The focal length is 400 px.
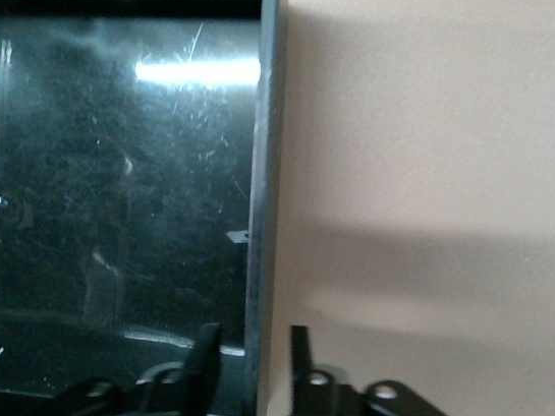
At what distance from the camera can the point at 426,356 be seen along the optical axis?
20.0cm

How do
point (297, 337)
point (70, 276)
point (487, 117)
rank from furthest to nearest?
point (70, 276), point (487, 117), point (297, 337)

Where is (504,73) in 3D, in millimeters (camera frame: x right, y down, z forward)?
(107, -63, 183)

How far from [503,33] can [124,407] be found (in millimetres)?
215

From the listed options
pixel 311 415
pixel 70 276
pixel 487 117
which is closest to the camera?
pixel 311 415

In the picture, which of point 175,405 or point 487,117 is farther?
point 487,117

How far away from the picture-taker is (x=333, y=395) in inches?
4.34

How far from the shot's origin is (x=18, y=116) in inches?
8.45

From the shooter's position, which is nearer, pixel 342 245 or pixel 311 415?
pixel 311 415

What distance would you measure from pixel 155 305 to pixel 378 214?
0.415 ft

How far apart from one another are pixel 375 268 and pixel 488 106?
3.74 inches

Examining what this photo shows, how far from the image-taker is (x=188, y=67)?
0.201 m

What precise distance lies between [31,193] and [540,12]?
272mm

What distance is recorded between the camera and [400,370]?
20.2 centimetres

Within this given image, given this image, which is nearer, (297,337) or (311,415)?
(311,415)

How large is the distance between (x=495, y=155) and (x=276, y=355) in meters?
0.150

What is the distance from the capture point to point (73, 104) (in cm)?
21.0

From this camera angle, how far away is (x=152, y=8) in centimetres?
20.1

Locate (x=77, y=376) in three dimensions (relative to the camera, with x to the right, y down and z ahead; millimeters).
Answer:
(-110, 93, 217)

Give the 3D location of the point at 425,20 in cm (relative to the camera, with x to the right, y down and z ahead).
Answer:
(7.0, -8.9, 18.4)

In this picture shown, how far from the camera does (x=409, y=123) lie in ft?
0.623

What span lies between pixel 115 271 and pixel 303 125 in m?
0.127

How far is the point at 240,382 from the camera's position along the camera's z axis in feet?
0.669
